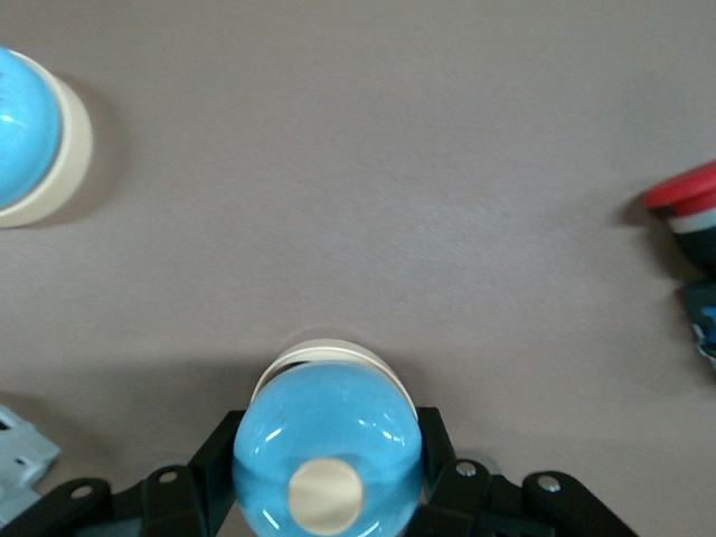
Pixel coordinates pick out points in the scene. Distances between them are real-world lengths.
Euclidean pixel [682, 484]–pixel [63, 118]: 26.2 cm
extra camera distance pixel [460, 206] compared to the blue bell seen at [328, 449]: 4.9 cm
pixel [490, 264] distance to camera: 16.4 cm
